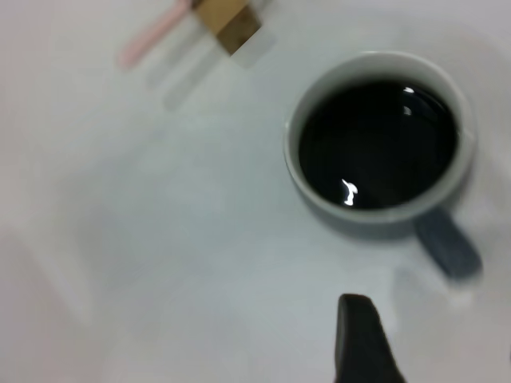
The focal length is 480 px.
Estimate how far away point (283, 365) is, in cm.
32.6
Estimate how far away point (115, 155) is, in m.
0.397
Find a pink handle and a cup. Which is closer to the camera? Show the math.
Pink handle: at (146, 40), depth ≈ 39.5 cm
Cup: at (444, 241), depth ≈ 29.2 cm
Compare the depths: 29.2 < 39.5
Closer to the camera: cup
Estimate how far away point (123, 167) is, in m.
0.392
